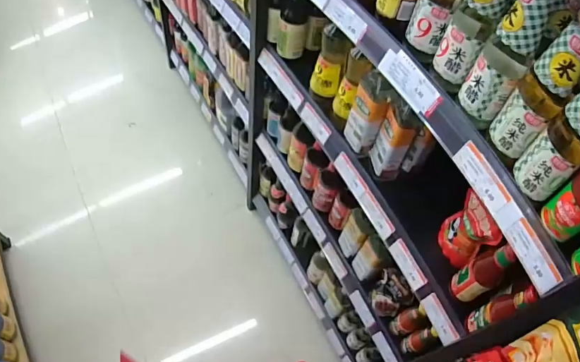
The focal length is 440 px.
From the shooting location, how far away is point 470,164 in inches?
20.91

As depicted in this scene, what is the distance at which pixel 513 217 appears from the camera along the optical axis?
0.490 meters

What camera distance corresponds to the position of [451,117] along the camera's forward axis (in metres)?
0.548

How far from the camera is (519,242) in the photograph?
48.7cm

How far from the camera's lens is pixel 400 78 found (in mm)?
595

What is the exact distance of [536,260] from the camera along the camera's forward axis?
467mm
